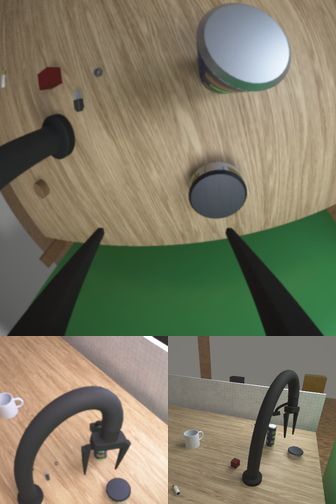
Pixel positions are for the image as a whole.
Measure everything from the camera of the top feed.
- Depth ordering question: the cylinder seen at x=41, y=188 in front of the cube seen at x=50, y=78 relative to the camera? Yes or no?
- No
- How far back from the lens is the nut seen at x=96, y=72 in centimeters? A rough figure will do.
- 19 centimetres
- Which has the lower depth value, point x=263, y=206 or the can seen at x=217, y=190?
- The can seen at x=217, y=190
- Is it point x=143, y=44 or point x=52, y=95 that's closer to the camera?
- Point x=143, y=44
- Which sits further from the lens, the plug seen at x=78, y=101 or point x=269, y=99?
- The plug seen at x=78, y=101
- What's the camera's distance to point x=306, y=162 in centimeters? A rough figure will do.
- 19 centimetres
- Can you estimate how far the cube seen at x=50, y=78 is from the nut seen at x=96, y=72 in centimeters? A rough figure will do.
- 9 centimetres
